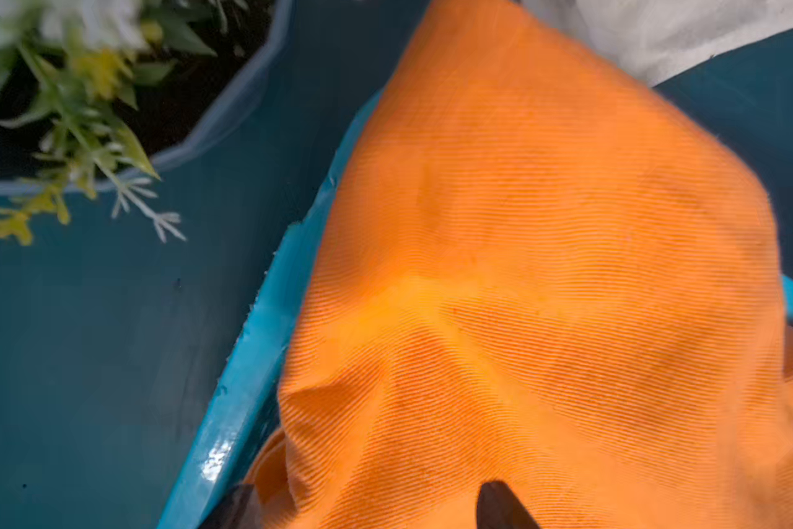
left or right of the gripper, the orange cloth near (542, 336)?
right
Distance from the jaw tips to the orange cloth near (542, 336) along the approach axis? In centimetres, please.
4.6
